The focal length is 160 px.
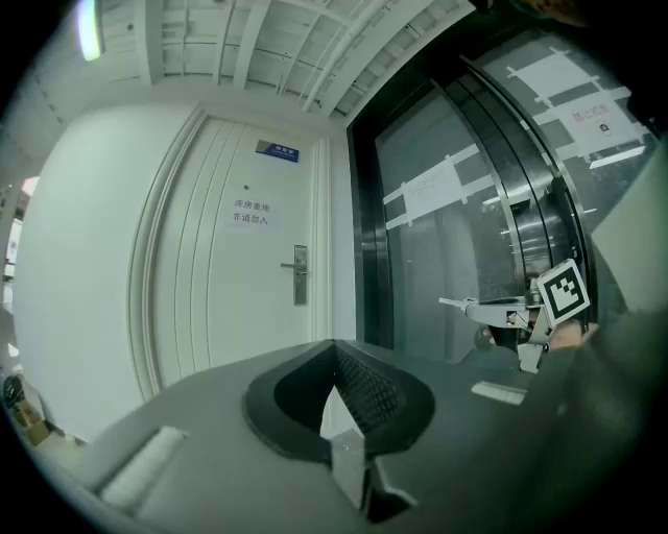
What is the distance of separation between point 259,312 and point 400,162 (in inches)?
47.50

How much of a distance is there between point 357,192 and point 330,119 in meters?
0.88

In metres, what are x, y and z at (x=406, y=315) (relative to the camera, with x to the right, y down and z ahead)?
(0.374, 0.276, 0.774)

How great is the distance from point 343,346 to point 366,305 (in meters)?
0.83

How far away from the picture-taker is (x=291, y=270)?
0.82 meters

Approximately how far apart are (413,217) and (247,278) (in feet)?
3.01

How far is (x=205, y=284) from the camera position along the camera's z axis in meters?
0.60

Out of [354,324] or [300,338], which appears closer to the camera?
[300,338]

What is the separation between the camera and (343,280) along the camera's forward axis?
91.6 cm

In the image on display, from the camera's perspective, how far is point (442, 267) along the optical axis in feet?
2.13

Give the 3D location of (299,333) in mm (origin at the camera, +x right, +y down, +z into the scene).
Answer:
(-195, 367, 776)

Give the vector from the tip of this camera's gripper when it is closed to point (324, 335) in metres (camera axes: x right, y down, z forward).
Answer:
(-0.071, 0.325, 0.675)

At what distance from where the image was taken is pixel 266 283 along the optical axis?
2.439ft

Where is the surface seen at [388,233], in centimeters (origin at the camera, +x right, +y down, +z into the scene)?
(32.3, -18.8, 92.9)

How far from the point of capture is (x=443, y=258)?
0.65m

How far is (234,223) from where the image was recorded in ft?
2.31

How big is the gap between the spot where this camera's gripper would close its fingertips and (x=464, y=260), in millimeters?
713

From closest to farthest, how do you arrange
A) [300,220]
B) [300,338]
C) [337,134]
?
[300,338] < [300,220] < [337,134]

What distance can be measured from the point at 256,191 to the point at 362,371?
3.159 feet

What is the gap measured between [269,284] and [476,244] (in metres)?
0.96

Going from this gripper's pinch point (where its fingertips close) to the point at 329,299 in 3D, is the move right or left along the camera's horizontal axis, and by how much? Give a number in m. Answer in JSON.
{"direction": "left", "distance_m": 0.045}

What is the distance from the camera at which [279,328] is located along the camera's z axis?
2.407 ft

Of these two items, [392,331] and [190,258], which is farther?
[392,331]

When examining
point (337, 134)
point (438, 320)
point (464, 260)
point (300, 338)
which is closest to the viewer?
point (464, 260)

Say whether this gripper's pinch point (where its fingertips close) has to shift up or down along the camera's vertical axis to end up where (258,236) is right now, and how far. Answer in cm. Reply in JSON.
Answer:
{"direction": "up", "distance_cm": 19.5}

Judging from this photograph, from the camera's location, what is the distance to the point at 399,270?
844 millimetres

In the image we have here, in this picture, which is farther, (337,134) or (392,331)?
(337,134)
